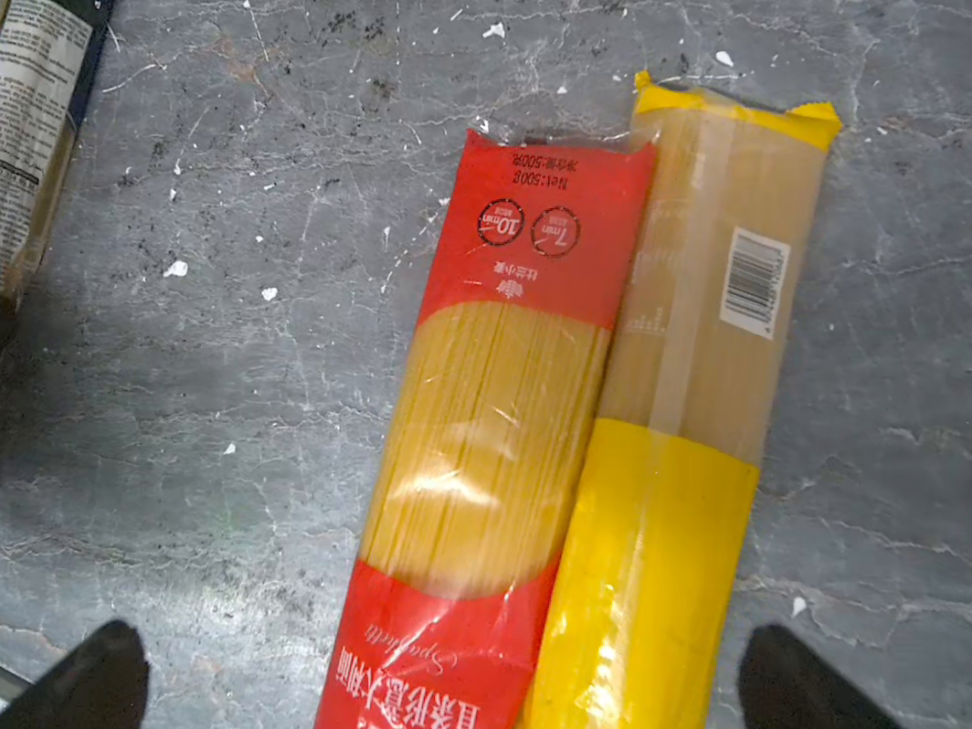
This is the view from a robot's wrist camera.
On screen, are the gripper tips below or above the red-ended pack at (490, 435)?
In the image, the gripper tips are below the red-ended pack at (490, 435).
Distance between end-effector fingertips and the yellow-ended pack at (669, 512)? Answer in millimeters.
The fingertips are 150 millimeters from the yellow-ended pack at (669, 512).
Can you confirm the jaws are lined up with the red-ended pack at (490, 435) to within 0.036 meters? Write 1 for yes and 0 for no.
0
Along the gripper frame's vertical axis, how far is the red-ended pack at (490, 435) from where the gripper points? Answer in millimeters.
In the end effector's frame, the vertical correction needed to align with the red-ended pack at (490, 435) is 66 millimeters down.
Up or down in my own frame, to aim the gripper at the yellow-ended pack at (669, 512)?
In the tool frame, pointing straight at the yellow-ended pack at (669, 512) requires the gripper to move down.
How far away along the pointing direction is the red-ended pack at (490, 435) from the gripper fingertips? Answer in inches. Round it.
Around 5 inches to go.
